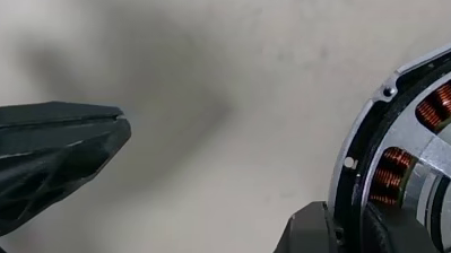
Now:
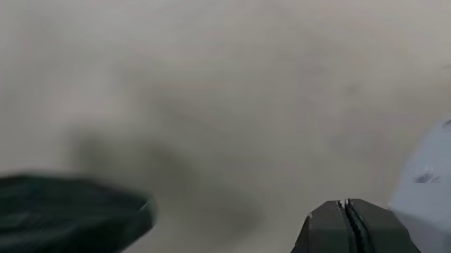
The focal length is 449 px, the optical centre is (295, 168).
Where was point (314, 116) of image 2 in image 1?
[266, 23]
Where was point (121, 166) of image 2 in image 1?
[77, 79]
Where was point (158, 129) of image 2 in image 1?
[108, 36]
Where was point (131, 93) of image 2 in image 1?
out of view
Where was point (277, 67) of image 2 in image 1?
out of view
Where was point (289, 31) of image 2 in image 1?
out of view
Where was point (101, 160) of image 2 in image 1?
[55, 73]
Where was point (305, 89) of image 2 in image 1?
out of view
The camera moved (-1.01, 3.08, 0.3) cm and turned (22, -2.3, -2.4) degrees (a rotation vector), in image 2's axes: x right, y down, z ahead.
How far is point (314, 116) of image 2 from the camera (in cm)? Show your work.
In image 1: (266, 23)
Lens distortion: small
Without the rotation = (266, 23) rotated by (-22, 2.3, 2.4) degrees = (287, 200)
Disparity in y = 200 - 116 = 84 px
Pixels from centre = 200 - 168 = 32 px
Depth = (focal length * move down - pixels from centre * move ahead) / disparity = (449 * 3.08 - 32 * 0.3) / 84 = (1382.92 - 9.6) / 84 = 1373.32 / 84 = 16.3 cm
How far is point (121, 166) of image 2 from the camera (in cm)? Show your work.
In image 1: (77, 79)
Lens distortion: small
Without the rotation = (77, 79) rotated by (-22, 2.3, 2.4) degrees = (100, 245)
Disparity in y = 245 - 166 = 79 px
Pixels from centre = 245 - 168 = 77 px
Depth = (focal length * move down - pixels from centre * move ahead) / disparity = (449 * 3.08 - 77 * 0.3) / 79 = (1382.92 - 23.1) / 79 = 1359.82 / 79 = 17.2 cm
